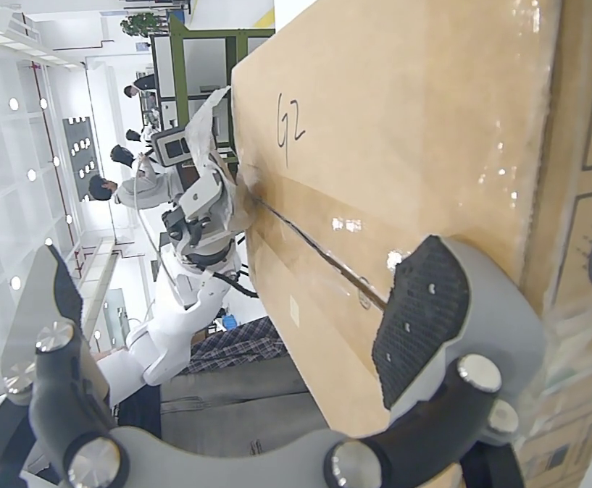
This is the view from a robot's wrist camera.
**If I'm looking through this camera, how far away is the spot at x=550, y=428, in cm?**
The camera is 11.1 cm from the spot at x=550, y=428.

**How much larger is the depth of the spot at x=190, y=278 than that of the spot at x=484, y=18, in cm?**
Roughly 31.2 cm.

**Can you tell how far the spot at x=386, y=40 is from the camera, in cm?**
Maybe 11.0 cm.

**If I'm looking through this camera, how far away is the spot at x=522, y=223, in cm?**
Somewhere near 8.0 cm.

